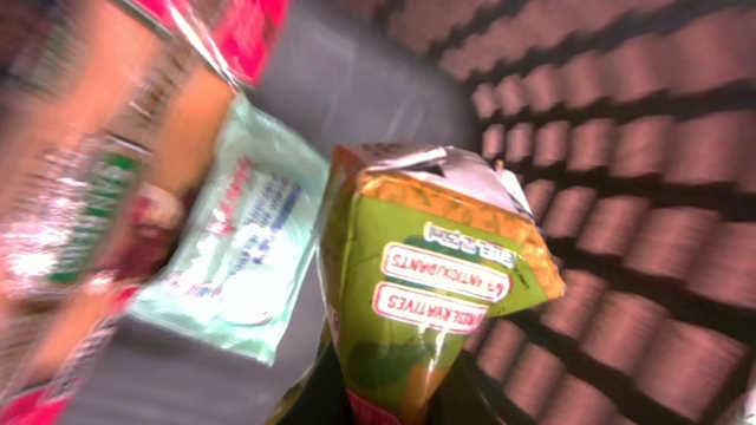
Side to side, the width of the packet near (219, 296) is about 69 mm.
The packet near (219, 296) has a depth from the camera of 215 mm.
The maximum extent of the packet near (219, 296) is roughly 133 mm.
